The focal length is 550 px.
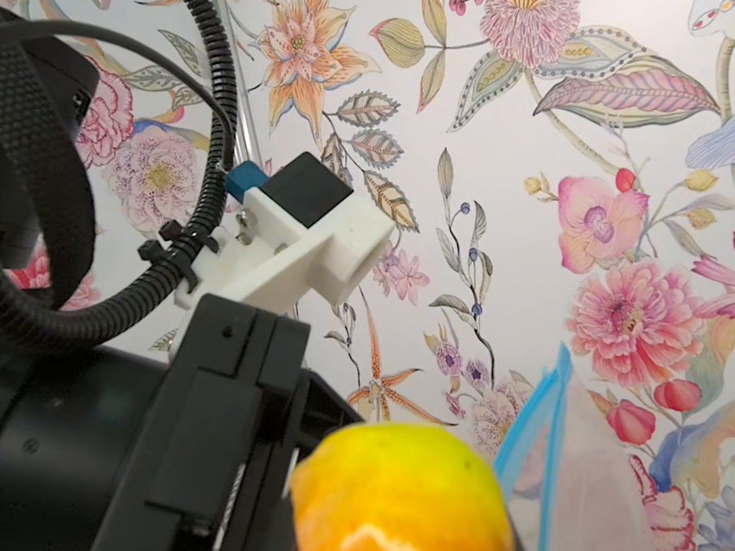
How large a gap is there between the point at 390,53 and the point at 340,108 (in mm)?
97

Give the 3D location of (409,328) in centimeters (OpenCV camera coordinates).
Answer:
(5.3, 5.5, 65.1)

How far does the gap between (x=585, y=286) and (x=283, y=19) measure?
1.618 ft

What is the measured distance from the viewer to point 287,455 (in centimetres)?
14.8

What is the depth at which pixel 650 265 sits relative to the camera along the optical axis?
0.447 meters

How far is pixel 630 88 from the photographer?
1.401ft

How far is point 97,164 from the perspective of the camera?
0.682 meters

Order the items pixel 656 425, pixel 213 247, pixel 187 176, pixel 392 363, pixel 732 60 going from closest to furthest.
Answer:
pixel 213 247 < pixel 732 60 < pixel 656 425 < pixel 392 363 < pixel 187 176

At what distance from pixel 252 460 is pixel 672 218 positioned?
0.409 metres

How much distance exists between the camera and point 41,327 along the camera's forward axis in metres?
0.127

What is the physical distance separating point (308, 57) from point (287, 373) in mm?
620

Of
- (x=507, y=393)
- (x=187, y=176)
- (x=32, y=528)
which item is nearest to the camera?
(x=32, y=528)

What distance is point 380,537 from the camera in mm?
68

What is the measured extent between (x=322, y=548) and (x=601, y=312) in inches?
18.52

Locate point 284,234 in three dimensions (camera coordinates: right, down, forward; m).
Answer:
(-0.027, -0.014, 0.189)

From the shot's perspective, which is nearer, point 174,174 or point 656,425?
point 656,425

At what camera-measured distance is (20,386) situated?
133mm

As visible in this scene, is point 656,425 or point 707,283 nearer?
point 707,283

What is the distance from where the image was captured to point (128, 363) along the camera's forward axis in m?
0.149

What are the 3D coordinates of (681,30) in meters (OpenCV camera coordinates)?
(0.248, -0.181, 0.394)

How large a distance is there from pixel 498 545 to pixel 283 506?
0.096 feet

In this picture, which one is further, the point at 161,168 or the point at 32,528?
the point at 161,168

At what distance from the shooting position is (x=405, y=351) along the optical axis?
2.183 ft
